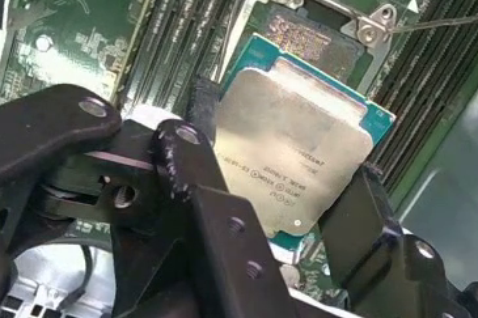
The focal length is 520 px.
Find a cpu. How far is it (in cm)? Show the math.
Pixel: (287, 157)
Opposite edges: (219, 108), (345, 185)
Apparent size = sqrt((345 - 219)^2 + (185 - 108)^2) = 148 px
Real size: about 4.2 cm
Distance from the camera = focal length * real size / apparent size = 520 * 4.2 / 148 = 14.8 cm
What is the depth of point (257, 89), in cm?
13.3
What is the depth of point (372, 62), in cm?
26.5
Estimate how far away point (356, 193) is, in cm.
14.1
